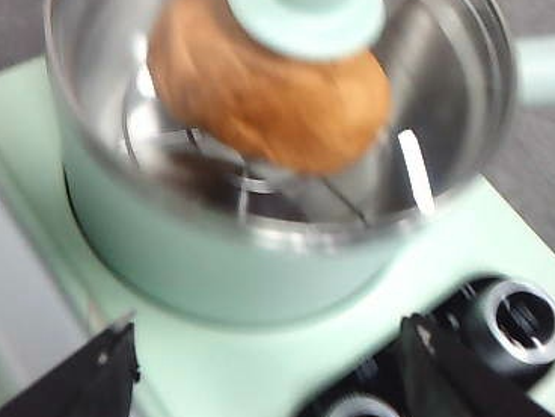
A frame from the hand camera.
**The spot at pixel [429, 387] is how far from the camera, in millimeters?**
104 mm

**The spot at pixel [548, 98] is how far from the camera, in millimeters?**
291 mm

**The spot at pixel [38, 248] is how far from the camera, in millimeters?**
199 mm

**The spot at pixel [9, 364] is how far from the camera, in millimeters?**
182 mm

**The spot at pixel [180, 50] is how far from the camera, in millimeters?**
227 mm

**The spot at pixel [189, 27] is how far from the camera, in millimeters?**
227 mm

